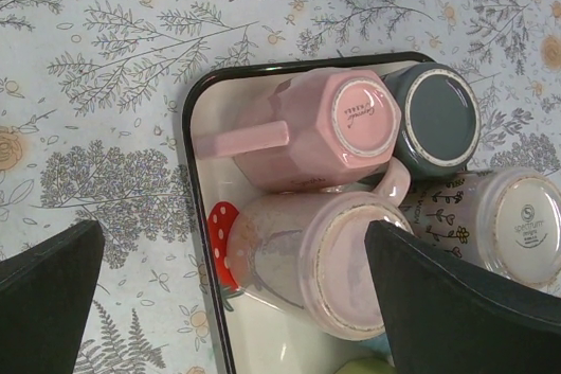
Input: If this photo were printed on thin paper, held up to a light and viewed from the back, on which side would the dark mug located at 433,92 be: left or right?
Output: left
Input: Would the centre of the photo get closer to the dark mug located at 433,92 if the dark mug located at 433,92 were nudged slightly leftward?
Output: yes
